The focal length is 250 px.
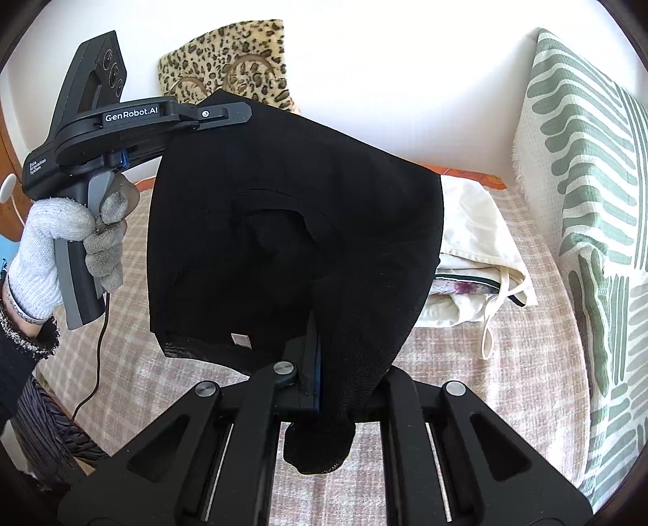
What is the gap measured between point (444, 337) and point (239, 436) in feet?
0.832

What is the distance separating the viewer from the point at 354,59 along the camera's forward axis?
41.3cm

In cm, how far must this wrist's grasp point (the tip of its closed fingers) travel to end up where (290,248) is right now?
4.9

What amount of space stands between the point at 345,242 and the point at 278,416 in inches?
3.74

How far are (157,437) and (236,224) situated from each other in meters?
0.124

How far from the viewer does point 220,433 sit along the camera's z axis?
0.190 feet

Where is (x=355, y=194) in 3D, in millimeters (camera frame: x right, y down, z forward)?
(16, -33, 132)

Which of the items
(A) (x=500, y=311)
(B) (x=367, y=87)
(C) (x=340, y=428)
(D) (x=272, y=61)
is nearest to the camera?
(C) (x=340, y=428)

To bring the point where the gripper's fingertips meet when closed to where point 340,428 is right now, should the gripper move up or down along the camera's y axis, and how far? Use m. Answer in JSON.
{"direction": "down", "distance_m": 0.021}

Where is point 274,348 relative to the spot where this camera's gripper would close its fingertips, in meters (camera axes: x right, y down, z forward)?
(-0.031, 0.018, 0.008)

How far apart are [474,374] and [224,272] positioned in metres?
0.259

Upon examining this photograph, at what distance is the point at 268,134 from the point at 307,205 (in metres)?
0.054

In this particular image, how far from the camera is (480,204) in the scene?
0.273 metres

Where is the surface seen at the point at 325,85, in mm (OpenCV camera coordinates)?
(0, -382, 465)

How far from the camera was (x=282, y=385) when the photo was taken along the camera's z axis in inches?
2.84

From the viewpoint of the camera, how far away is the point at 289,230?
14.4cm

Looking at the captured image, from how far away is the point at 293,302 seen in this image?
5.37 inches

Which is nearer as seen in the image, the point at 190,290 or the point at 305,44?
the point at 190,290

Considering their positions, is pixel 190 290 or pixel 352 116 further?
pixel 352 116

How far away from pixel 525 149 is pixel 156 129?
2.018ft

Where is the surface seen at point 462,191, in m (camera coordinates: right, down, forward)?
(0.184, -0.087, 0.293)

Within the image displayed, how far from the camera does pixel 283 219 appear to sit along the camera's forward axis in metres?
0.143

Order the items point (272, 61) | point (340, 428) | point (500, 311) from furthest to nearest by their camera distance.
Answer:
point (272, 61), point (500, 311), point (340, 428)

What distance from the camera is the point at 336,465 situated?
0.227 ft

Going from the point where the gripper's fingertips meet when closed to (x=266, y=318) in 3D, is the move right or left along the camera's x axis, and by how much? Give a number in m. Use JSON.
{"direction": "left", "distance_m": 0.036}

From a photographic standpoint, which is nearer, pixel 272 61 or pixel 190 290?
pixel 190 290

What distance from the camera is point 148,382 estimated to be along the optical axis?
0.722ft
